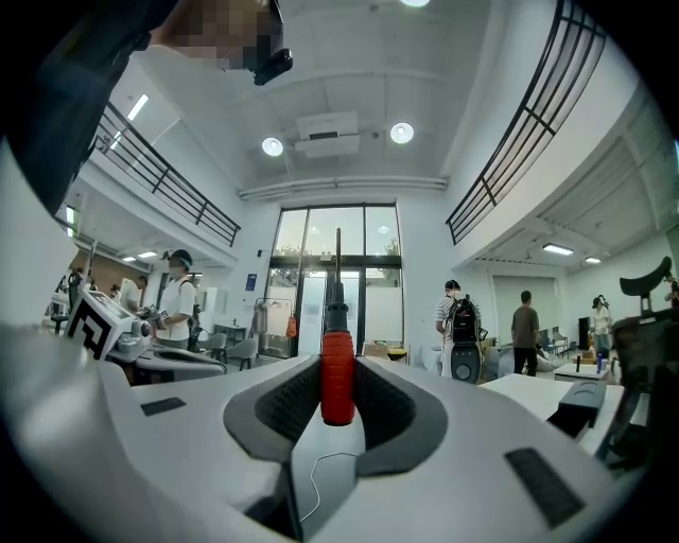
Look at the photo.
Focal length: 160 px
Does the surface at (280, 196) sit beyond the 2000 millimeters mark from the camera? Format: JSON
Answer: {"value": true}
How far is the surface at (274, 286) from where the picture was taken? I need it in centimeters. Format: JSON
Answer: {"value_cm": 400.7}
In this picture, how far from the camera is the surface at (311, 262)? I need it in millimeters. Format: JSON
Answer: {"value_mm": 4057}
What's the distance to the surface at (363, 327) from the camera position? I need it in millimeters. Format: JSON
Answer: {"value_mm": 3525}
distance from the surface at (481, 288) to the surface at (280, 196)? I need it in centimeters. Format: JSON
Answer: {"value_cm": 608.6}
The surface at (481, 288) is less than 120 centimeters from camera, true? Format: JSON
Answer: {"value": false}
